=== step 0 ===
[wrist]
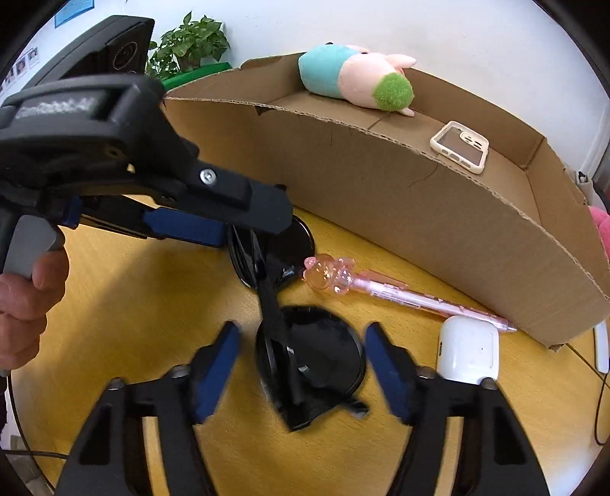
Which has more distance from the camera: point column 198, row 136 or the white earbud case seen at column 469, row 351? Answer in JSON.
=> {"answer": "point column 198, row 136"}
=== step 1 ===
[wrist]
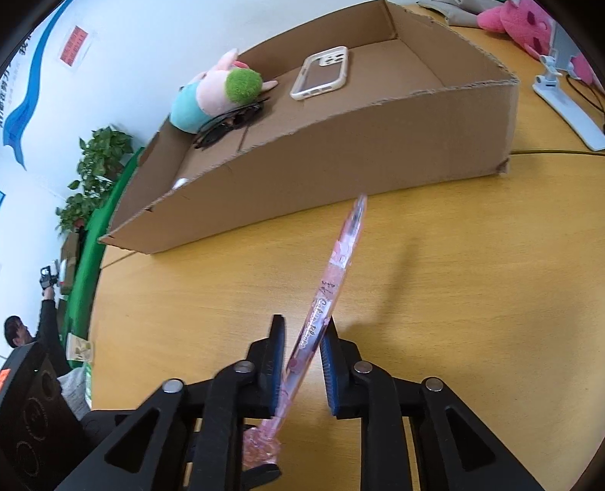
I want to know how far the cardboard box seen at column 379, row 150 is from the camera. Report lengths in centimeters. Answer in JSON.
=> {"answer_cm": 11.6}
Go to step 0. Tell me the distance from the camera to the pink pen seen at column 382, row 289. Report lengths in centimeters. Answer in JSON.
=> {"answer_cm": 12.5}
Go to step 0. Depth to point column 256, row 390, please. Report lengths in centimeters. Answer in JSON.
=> {"answer_cm": 10.7}
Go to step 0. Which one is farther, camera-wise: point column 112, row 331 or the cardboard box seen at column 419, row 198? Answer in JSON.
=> {"answer": "point column 112, row 331"}
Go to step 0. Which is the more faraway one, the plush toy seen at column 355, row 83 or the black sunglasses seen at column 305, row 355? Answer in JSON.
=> {"answer": "plush toy"}
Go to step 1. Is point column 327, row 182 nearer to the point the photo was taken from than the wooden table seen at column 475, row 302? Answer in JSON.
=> {"answer": false}
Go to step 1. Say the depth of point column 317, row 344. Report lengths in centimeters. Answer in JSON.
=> {"answer_cm": 10.0}
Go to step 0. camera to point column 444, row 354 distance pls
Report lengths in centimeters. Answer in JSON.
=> {"answer_cm": 10.1}
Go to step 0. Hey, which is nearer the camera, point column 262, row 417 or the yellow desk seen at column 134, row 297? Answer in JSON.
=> {"answer": "point column 262, row 417"}
